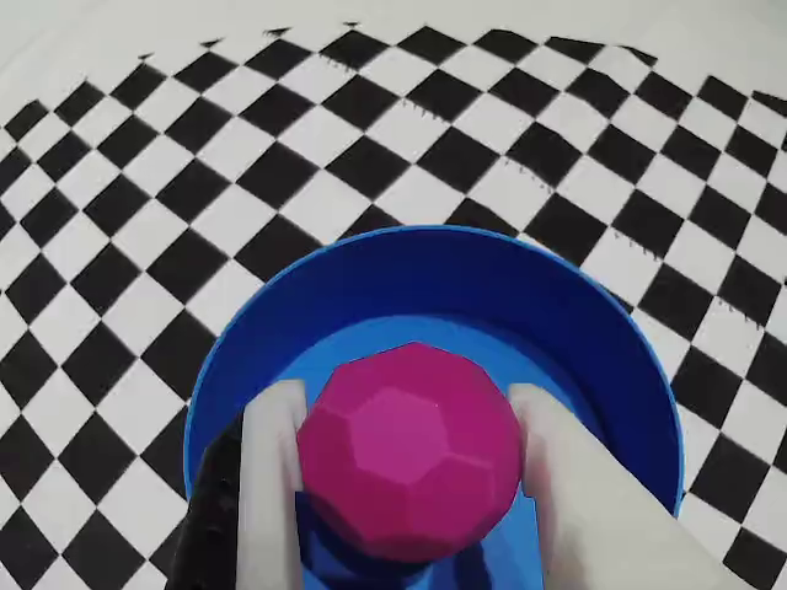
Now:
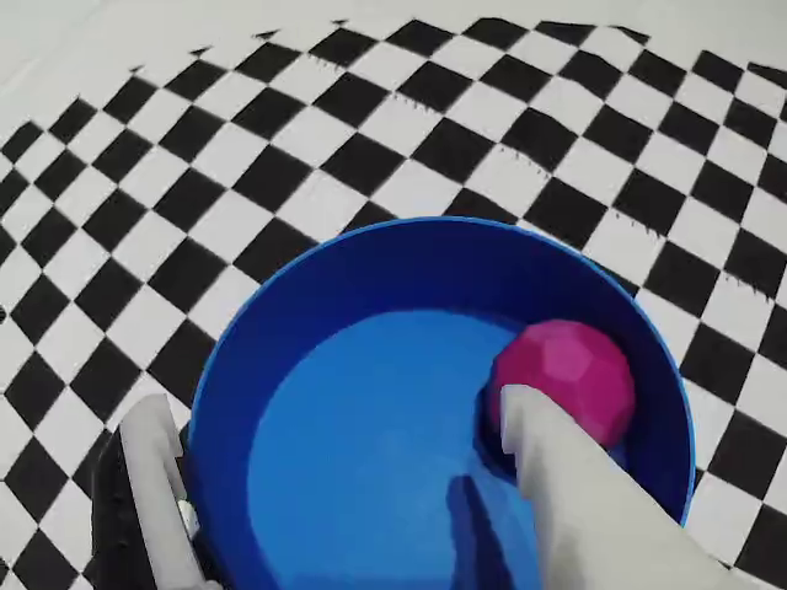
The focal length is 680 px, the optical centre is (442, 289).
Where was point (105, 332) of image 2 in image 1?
[100, 316]
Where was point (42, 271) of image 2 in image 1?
[40, 250]
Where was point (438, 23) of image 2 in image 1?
[449, 32]
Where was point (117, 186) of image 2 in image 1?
[121, 171]
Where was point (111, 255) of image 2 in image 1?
[111, 240]
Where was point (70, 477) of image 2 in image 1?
[56, 458]
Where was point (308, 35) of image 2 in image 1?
[319, 35]
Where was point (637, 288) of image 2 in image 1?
[632, 307]
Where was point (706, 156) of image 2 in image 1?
[706, 182]
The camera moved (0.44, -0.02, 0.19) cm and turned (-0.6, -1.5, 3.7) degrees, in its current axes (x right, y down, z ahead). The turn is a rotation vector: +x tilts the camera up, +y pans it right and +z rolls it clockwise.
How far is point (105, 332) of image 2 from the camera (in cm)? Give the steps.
In image 1: (100, 316)
Lens distortion: too large to triangulate
Estimated depth ~ 17.6 cm
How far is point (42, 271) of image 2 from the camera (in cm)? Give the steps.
In image 1: (40, 250)
Lens distortion: too large to triangulate
Estimated depth ~ 18.8 cm
